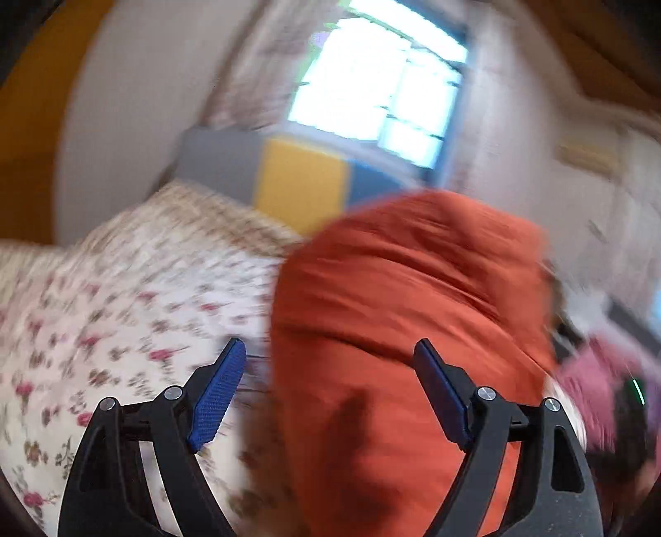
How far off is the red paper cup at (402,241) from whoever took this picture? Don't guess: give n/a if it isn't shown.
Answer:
n/a
Give me the depth of the surface at (506,113).
Answer:
1.179 metres
Point to the flowered cover. Don't guess: give n/a if it isn't shown.
Answer:
(124,314)
